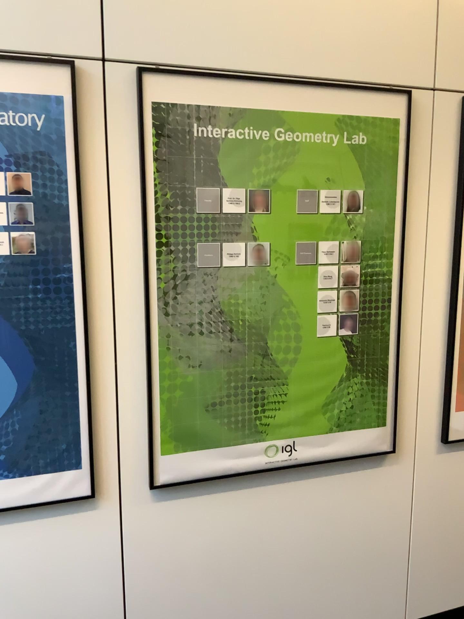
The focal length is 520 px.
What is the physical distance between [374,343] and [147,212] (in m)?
0.93

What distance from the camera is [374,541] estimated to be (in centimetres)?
201

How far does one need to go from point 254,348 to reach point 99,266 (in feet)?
1.85

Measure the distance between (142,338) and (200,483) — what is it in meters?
0.55

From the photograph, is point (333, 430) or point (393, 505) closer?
point (333, 430)

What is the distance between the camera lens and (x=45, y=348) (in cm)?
152

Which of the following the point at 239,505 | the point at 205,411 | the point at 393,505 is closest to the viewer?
the point at 205,411

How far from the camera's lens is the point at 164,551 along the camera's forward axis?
175 cm

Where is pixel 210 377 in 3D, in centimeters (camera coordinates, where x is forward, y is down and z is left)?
(169, 24, 7)

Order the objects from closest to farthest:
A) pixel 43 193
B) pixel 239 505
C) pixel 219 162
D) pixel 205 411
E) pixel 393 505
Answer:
1. pixel 43 193
2. pixel 219 162
3. pixel 205 411
4. pixel 239 505
5. pixel 393 505

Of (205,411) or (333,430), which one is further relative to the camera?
(333,430)

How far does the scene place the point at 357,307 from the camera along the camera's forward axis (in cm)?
182

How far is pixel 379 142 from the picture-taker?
1.75m

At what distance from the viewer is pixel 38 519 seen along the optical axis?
160 cm

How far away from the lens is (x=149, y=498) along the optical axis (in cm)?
171

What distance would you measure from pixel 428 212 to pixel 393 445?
874 mm

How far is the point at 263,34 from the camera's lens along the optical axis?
160 cm

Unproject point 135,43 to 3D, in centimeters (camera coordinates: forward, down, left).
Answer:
(149, -75, 28)

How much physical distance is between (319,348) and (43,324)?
90 cm

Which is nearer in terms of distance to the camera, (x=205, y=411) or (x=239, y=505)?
(x=205, y=411)

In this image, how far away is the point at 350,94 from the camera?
1704mm

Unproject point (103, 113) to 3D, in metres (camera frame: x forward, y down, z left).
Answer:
(1.49, -0.55, 0.37)

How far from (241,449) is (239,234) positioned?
73cm
